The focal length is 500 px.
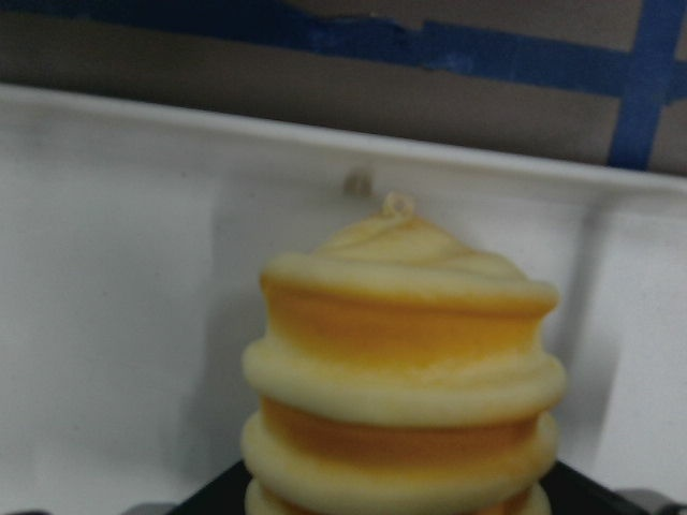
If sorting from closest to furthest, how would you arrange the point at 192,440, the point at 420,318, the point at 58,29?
the point at 420,318, the point at 58,29, the point at 192,440

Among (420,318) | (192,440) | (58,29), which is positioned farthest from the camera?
(192,440)

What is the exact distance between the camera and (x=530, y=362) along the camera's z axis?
0.095 meters

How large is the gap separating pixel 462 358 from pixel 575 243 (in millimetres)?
49

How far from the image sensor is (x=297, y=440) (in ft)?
0.289

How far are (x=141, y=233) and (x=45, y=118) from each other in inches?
1.20

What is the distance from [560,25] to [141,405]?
0.131m

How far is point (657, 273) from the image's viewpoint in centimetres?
11.8

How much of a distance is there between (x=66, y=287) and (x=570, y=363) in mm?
123

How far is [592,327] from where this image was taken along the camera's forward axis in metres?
0.122

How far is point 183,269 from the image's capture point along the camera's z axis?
0.115 m

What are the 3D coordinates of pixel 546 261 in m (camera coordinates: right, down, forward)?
(0.047, 0.001, 0.117)

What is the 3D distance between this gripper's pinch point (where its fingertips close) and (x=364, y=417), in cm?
8.4

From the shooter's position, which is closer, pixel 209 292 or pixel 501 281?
pixel 501 281

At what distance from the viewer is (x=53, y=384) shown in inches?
4.79

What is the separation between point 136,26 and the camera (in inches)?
4.12

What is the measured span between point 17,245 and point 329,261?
76 mm

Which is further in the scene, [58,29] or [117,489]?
[117,489]

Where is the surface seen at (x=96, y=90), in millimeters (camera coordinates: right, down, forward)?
(-54, -36, 107)

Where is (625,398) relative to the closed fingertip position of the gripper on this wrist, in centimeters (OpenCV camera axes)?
(5.9, -2.2, -3.3)

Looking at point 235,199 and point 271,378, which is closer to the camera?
point 271,378

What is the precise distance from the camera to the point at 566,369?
124 mm

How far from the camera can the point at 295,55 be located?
107mm

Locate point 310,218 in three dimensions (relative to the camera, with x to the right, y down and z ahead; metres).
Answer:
(-0.008, -0.009, 0.113)

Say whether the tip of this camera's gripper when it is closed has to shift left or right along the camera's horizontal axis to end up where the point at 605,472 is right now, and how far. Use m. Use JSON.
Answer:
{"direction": "right", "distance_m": 0.057}

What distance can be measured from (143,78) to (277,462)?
83 mm
